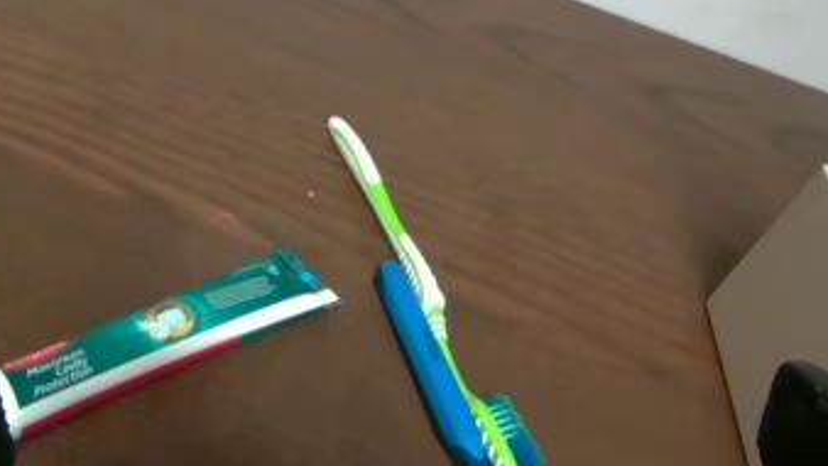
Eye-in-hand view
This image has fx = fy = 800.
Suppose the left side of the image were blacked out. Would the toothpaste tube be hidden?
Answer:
yes
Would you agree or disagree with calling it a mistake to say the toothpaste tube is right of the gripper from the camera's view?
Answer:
agree
